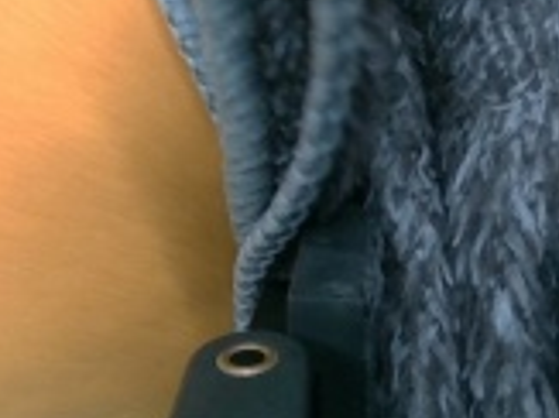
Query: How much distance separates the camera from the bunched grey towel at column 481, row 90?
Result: about 0.087 m
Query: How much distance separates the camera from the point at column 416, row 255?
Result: about 0.085 m
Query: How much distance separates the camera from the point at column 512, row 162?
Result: about 0.084 m
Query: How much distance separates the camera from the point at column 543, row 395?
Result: about 0.080 m
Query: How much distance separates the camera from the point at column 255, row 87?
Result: about 0.089 m
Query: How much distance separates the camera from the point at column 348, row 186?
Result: about 0.091 m
